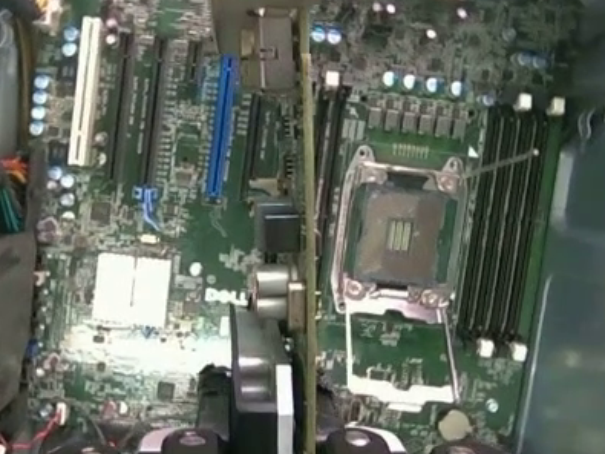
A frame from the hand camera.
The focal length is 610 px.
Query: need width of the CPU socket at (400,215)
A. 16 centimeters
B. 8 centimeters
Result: B
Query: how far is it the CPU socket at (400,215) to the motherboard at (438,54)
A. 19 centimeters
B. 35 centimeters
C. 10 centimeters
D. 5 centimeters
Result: C
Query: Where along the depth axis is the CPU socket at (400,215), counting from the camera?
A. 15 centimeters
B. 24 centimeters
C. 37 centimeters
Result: C
